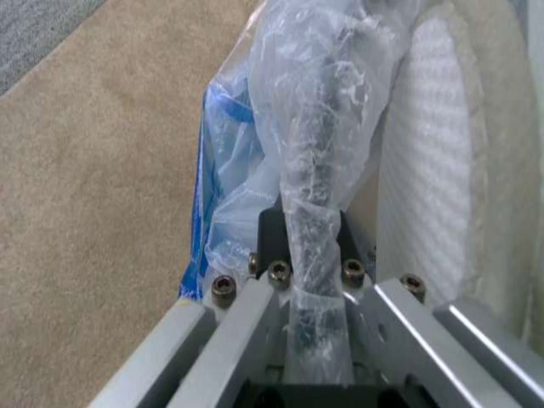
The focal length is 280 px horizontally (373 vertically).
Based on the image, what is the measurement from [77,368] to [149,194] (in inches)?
7.60

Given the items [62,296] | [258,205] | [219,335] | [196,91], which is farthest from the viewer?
[196,91]

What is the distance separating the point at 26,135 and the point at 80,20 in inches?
10.00

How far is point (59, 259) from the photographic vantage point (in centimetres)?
36.2

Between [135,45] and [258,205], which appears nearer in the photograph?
[258,205]

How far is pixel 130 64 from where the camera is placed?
0.545 meters

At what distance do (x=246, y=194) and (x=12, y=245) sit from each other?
0.380 meters

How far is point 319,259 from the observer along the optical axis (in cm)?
10.1

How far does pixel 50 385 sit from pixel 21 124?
0.320 meters

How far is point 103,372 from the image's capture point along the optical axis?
32.5cm

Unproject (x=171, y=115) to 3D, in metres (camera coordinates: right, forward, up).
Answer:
(-0.182, 0.506, 0.124)

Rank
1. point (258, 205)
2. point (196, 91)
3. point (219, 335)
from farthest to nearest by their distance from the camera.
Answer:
point (196, 91)
point (258, 205)
point (219, 335)

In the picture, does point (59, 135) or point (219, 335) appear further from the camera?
point (59, 135)

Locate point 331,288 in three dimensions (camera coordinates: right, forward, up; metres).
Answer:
(0.022, 0.099, -0.022)

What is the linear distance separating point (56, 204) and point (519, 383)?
0.491 meters

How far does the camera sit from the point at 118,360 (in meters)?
0.333

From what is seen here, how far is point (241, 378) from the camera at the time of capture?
68mm

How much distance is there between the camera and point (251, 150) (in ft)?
0.591

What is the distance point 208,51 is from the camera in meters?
0.600

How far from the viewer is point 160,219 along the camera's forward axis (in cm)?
41.2

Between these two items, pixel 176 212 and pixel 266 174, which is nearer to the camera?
pixel 266 174

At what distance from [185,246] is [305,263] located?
0.334m

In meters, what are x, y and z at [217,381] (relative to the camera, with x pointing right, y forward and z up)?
(-0.012, 0.062, -0.030)
